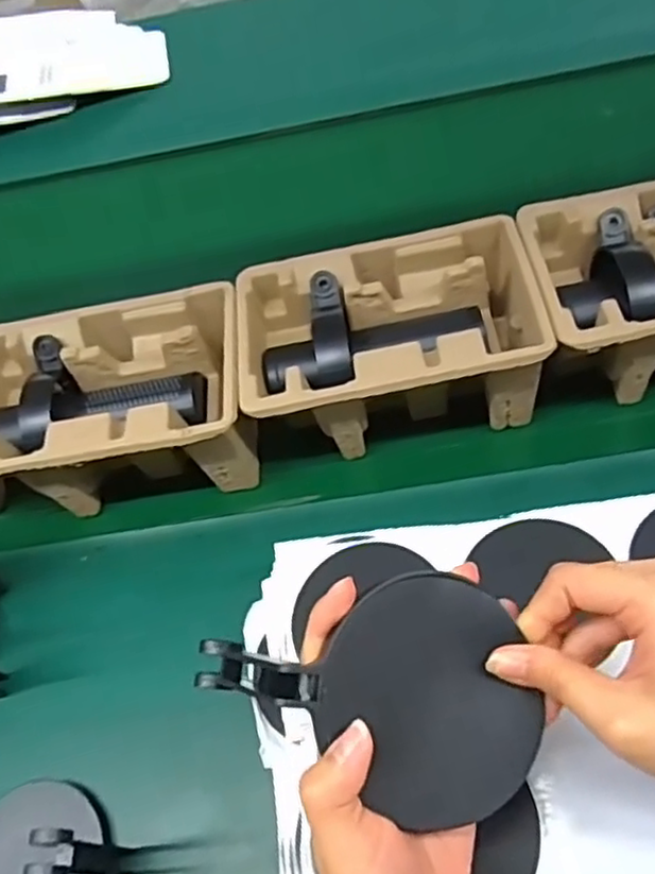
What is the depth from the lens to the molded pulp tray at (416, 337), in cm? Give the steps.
Opposite edges: (238, 380), (548, 315)
True size across the view ≈ 25.3 cm
Size in pixels = √((548 - 238)² + (380 - 315)²) = 317 px
Focal length ≈ 720 px
Distance from the camera = focal length · true size / size in pixels = 720 · 25.3 / 317 = 57.5 cm
